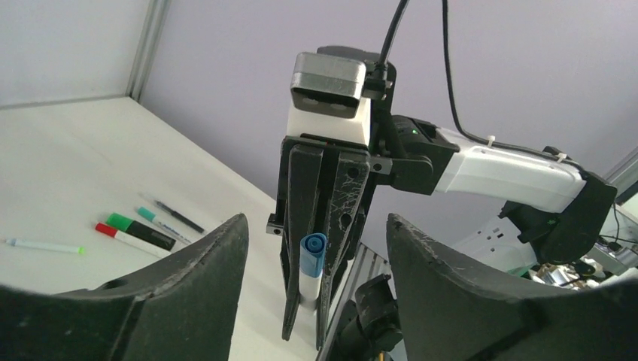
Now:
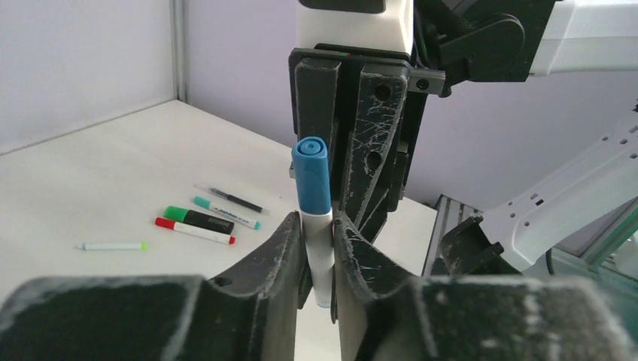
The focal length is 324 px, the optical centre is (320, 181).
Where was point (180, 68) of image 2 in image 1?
[141, 67]
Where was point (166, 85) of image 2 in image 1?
[122, 79]
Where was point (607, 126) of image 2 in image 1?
[487, 216]
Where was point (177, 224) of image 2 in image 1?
[119, 233]
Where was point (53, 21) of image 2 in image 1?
out of view
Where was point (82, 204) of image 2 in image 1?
[14, 194]
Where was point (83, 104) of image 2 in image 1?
[27, 81]
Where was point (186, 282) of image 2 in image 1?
on the gripper
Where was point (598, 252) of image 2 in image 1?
hidden
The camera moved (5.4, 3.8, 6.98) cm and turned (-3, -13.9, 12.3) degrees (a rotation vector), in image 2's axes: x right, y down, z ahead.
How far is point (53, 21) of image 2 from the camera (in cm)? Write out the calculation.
Same point in image 1: out of view, so can't triangulate
Depth by eye ≈ 55.2 cm
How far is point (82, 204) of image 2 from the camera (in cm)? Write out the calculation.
Same point in image 1: (14, 194)
Lens distortion: small
Without the rotation = (14, 194) rotated by (3, 13.9, -12.3) degrees = (144, 223)
Disparity in x = 144 − 82 = 62 px
Pixels from centre = 144 − 320 = -176 px
Depth = (focal length × move right − pixels from centre × move ahead) ÷ disparity = (324 × 5.4 − (-176) × 6.98) ÷ 62 = (1749.6 − (-1228.48)) ÷ 62 = 2978.08 ÷ 62 = 48.0 cm
